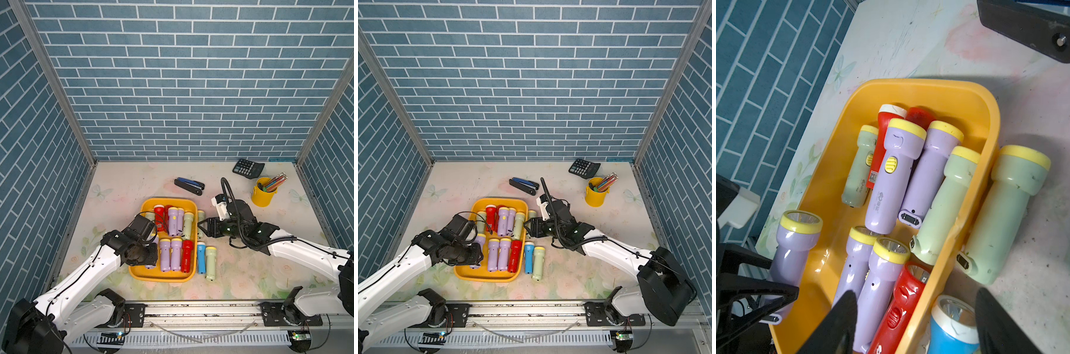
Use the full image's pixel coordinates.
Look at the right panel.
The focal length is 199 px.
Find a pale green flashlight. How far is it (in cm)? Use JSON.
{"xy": [1004, 211], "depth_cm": 17.8}
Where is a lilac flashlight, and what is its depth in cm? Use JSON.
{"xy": [796, 242], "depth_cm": 23.3}
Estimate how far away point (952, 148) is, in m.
0.229
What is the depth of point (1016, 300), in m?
0.185
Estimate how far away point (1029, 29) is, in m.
0.228
